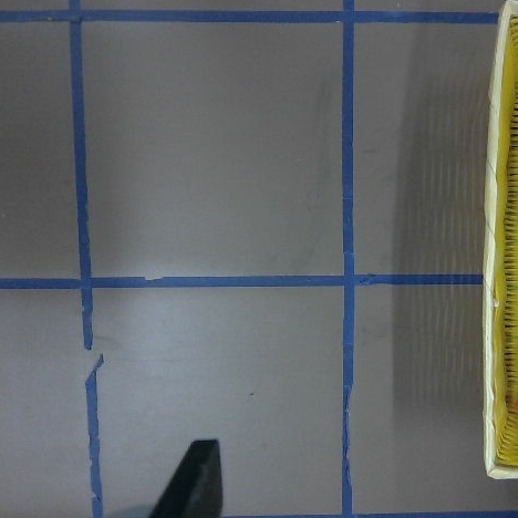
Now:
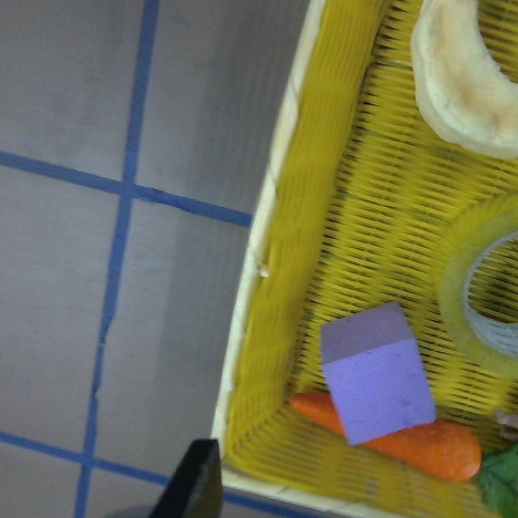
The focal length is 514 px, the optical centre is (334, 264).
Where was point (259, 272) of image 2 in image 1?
[493, 304]
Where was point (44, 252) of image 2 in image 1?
[290, 347]
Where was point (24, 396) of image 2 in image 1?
[285, 476]
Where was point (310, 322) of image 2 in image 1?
[511, 343]
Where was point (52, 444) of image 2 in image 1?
[313, 514]
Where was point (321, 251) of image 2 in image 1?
[507, 286]
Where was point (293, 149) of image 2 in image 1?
[497, 213]
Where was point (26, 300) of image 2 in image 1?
[279, 391]
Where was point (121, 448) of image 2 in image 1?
[372, 499]
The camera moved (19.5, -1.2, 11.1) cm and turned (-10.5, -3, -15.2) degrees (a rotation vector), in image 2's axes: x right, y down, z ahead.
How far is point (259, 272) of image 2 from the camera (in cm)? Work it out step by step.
Same point in image 1: (493, 304)
Lens distortion: small
Corrected for the turn = (493, 304) rotated by (10.5, 3, 15.2) degrees = (518, 255)
Disparity in x = 518 - 259 = 259 px
Pixels from centre = 518 - 334 = 184 px
Depth = (focal length * move right - pixels from centre * move ahead) / disparity = (514 * 19.5 - 184 * 11.1) / 259 = (10023 - 2042.4) / 259 = 7980.6 / 259 = 30.8 cm
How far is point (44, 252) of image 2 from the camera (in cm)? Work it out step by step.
Same point in image 1: (290, 347)
Lens distortion: small
Corrected for the turn = (290, 347) rotated by (10.5, 3, 15.2) degrees = (310, 242)
Disparity in x = 310 - 44 = 266 px
Pixels from centre = 310 - 334 = -24 px
Depth = (focal length * move right - pixels from centre * move ahead) / disparity = (514 * 19.5 - (-24) * 11.1) / 266 = (10023 - (-266.4)) / 266 = 10289.4 / 266 = 38.7 cm
